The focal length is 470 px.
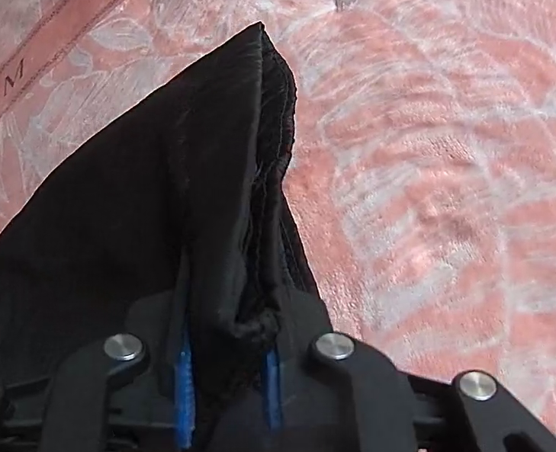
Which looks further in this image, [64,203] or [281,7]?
[281,7]

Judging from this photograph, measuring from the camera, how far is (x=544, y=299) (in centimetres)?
17.2

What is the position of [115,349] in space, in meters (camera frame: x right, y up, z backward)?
(-0.030, -0.024, -0.083)

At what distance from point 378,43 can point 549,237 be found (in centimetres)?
15.3

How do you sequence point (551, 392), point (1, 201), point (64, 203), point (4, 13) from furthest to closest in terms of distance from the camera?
point (4, 13)
point (1, 201)
point (64, 203)
point (551, 392)

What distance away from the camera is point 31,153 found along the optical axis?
40.2 centimetres

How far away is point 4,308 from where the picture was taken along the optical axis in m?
0.26

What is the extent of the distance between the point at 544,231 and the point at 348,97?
13.3 cm

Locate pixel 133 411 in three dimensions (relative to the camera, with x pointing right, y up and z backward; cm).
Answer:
(-2.3, -3.2, -7.2)

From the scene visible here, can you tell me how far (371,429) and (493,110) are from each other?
194 millimetres

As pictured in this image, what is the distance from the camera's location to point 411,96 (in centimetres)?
23.9

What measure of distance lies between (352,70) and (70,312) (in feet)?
0.69

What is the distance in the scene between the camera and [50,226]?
0.25 metres

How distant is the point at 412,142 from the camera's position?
0.756 ft

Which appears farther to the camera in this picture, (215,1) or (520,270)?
(215,1)

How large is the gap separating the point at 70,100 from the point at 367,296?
1.102ft

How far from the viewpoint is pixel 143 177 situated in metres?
0.21

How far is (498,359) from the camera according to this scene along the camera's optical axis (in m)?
0.17

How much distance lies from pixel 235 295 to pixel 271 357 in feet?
0.06

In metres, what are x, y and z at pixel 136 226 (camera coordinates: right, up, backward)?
(-0.064, -0.001, -0.207)

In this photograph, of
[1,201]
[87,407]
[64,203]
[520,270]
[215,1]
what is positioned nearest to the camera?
[87,407]

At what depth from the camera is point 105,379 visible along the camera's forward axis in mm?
74

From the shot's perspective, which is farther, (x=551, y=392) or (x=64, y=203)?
(x=64, y=203)
